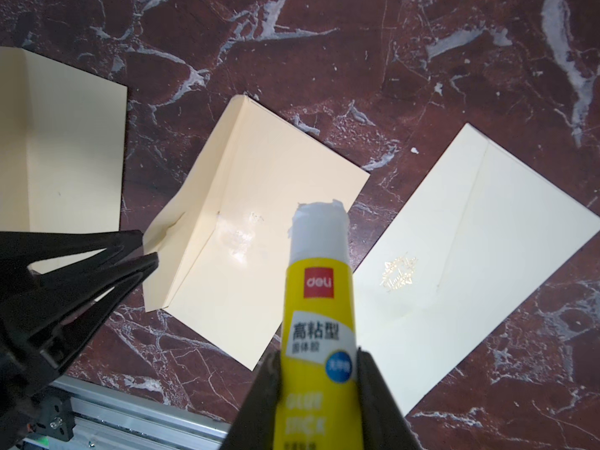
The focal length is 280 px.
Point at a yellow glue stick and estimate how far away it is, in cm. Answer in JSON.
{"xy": [318, 416], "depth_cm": 7.2}
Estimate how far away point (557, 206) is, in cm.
19.3
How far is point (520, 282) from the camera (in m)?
0.21
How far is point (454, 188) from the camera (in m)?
0.20
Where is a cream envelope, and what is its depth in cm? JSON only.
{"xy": [487, 228], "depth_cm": 20.5}
